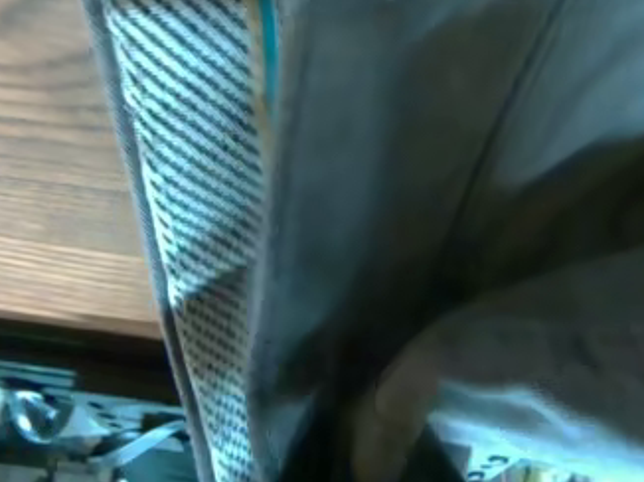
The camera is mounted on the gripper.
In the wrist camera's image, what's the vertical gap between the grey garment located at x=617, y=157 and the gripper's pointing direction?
A correction of 0.026 metres up.
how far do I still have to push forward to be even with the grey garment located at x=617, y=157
Roughly 0.050 metres ahead of the tips.
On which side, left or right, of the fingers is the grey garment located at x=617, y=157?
Looks like right.
